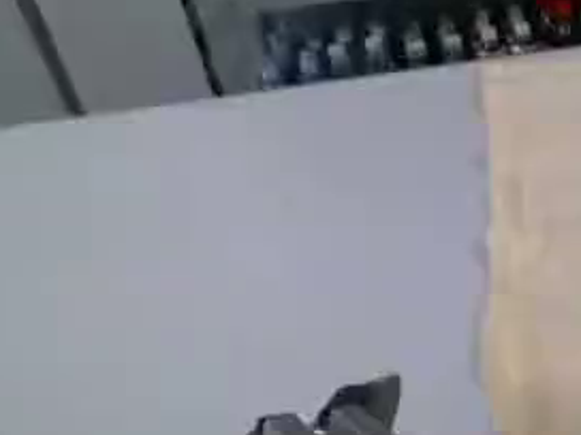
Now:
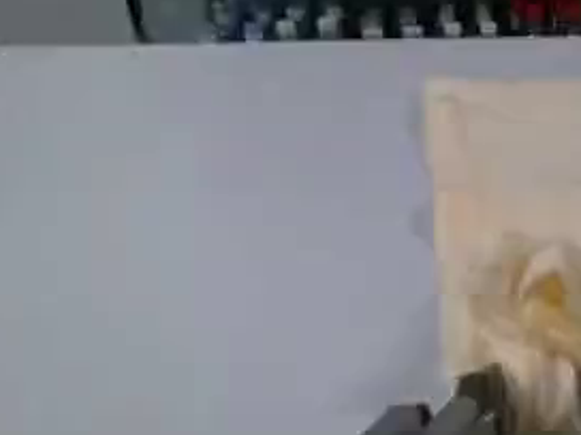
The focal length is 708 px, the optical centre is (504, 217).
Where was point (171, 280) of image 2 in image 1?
[300, 281]
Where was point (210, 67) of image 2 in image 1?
[293, 108]
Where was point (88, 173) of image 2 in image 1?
[220, 207]
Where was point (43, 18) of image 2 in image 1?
[118, 65]
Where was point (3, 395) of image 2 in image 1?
[205, 368]
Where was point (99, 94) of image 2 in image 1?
[211, 142]
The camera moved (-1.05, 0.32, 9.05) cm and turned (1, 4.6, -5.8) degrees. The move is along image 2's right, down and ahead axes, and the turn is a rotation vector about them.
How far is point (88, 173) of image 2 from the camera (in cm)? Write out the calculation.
Match in image 1: (220, 207)
Lens distortion: small
With the camera's turn undone = (220, 207) rotated by (-1, -4.6, 5.8) degrees = (154, 187)
Parallax in x = 154 - 88 = 66 px
Pixels from centre = 154 - 504 = -350 px
Depth = (focal length * move right - pixels from centre * move ahead) / parallax = (708 * (-1.05) - (-350) * 9.05) / 66 = (-743.4 - (-3167.5)) / 66 = 2424.1 / 66 = 36.7 cm
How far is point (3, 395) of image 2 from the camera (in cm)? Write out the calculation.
Match in image 1: (205, 368)
Lens distortion: too large to triangulate
Depth ≈ 23.0 cm
